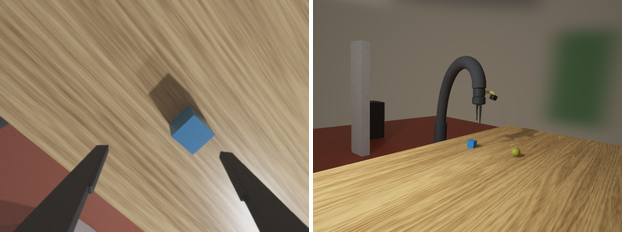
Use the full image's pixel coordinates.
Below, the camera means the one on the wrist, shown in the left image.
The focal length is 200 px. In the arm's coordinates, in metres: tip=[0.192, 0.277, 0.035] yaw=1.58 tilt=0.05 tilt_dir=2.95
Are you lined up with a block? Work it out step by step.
Block: pixel (190, 130)
Going straight down, the gripper lands at: (158, 98)
Error right in the image ~ 0.035 m
Error up in the image ~ -0.023 m
Image right, in the arm's axes = (cos(yaw), sin(yaw)) = (cos(1.58), sin(1.58)) = (-0.009, 1.000)
Image up, in the arm's axes = (-sin(yaw), cos(yaw)) = (-1.000, -0.009)
Move = error right * image right + error up * image up = 0.035 * (-0.009, 1.000) + (-0.023) * (-1.000, -0.009) = (0.023, 0.035) m
Target = tip + move = (0.192, 0.277) + (0.023, 0.035) = (0.215, 0.312) m
Length of the move = sqrt(0.023**2 + 0.035**2) = 0.042 m
Lined up (within 0.02 m)? 0.042 >= 0.02, so no
